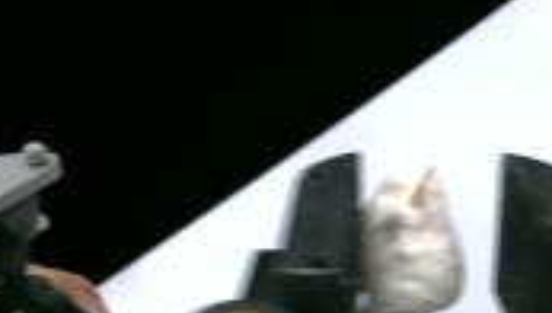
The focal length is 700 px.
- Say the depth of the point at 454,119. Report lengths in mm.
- That's 436 mm.
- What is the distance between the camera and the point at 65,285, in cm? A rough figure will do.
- Maybe 23 cm.
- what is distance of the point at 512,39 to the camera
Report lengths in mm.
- 492 mm from the camera.
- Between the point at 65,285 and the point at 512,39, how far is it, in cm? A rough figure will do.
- Close to 37 cm.
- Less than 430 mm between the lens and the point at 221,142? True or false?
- false
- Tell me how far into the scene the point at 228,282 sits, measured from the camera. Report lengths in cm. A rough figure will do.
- It's about 42 cm away.
